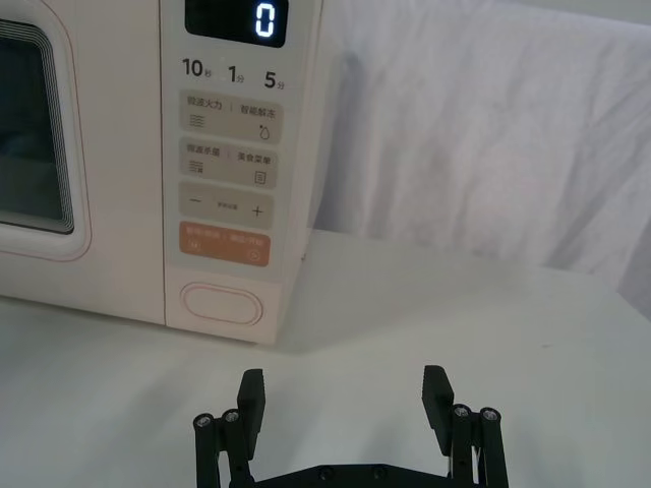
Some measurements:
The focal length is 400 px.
Which of pixel (x=545, y=205) and pixel (x=244, y=31) is at the greater distance from the camera? Use a full sentence. In terms of distance to the camera, between pixel (x=545, y=205) and pixel (x=244, y=31) the larger belongs to pixel (x=545, y=205).
How far away from the viewer does pixel (x=521, y=285) sit? Use a full sentence. The estimated depth of pixel (x=521, y=285) from the camera is 470 mm.
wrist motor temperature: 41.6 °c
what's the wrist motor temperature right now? the wrist motor is at 41.6 °c.
is the button at pixel (x=222, y=305) further away than 600 mm from cam no
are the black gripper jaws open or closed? wide open
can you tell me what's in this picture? a pale microwave with a lit display and a control panel sits on a white surface in front of a white cloth, with a black gripper at the bottom of the view.
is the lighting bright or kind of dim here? it's kind of dim, with soft, muted light.
